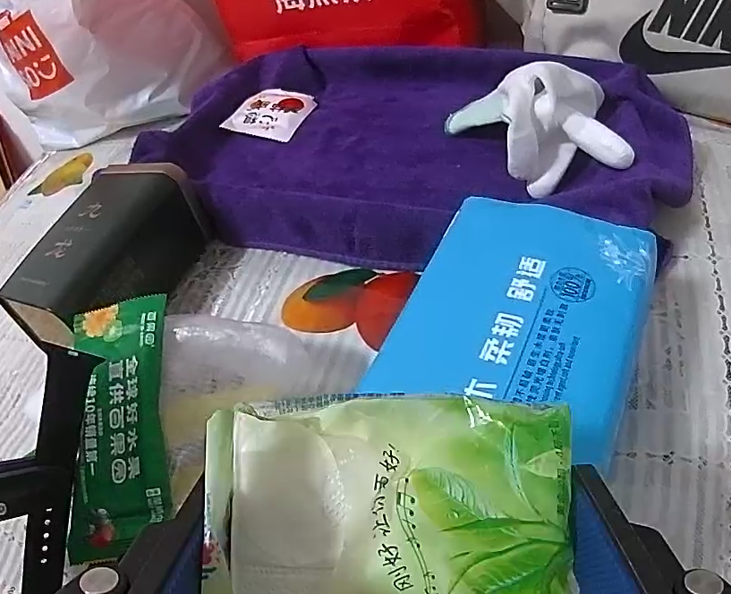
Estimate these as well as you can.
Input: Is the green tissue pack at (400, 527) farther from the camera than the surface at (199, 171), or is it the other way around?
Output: the surface at (199, 171)
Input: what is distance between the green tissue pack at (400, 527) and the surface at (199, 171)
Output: 36.9cm
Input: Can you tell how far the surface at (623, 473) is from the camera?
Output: 19.2cm
